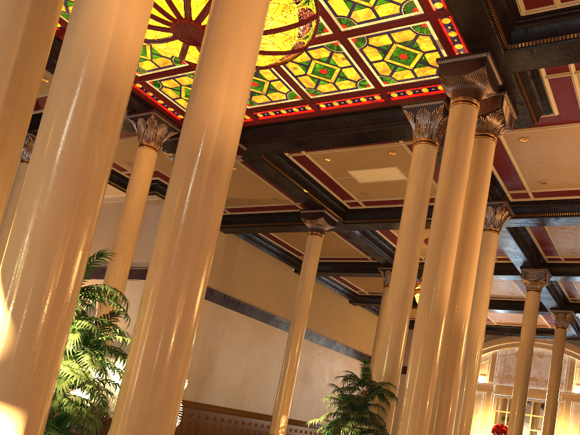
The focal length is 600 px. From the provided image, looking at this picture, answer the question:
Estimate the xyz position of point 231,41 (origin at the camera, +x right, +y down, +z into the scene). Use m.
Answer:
(-0.35, -1.03, 3.93)

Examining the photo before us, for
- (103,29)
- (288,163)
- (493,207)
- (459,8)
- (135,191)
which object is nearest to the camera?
(103,29)

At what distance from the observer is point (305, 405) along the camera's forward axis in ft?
64.2

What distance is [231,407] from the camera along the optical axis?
16585 millimetres

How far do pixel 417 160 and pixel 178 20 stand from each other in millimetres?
3518

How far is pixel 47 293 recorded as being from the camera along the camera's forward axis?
9.02ft

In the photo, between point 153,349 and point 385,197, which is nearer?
point 153,349

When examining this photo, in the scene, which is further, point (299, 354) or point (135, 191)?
point (299, 354)

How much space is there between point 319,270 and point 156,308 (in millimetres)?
15428

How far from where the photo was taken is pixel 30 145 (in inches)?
502

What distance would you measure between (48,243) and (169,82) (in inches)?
312

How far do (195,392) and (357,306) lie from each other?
8.87 m

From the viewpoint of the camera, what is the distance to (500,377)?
72.4 feet

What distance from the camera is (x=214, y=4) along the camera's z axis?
13.4 feet

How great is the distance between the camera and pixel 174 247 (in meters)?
3.50

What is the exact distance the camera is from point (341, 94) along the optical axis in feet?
31.4

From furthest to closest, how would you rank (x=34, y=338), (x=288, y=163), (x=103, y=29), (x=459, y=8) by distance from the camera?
1. (x=288, y=163)
2. (x=459, y=8)
3. (x=103, y=29)
4. (x=34, y=338)

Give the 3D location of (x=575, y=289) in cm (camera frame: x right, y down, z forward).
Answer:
(806, 195, 1631)

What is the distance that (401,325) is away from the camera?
7.77 metres

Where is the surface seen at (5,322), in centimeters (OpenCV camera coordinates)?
(-123, 46, 268)

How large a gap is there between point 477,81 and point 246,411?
12481mm

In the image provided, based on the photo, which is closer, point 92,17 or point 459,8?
point 92,17

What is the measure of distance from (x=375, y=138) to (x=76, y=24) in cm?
727
